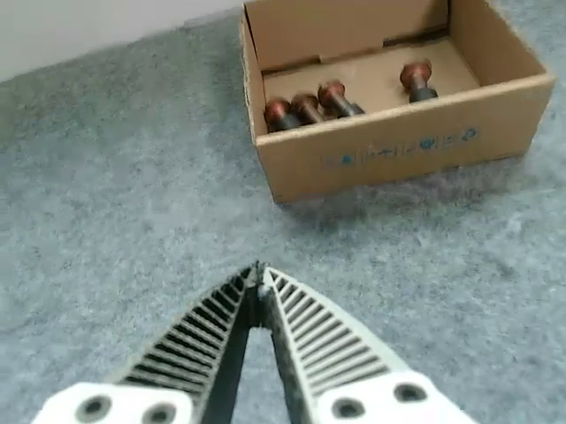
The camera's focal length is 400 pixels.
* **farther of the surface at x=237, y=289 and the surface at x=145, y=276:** the surface at x=145, y=276
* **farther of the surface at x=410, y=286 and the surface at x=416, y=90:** the surface at x=416, y=90
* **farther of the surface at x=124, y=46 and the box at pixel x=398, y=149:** the surface at x=124, y=46
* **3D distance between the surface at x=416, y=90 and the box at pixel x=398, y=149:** 0.06 m
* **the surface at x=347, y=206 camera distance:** 0.23 m
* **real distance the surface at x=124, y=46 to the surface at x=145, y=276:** 0.28 m
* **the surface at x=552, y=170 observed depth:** 0.22 m
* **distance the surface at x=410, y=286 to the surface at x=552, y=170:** 0.11 m
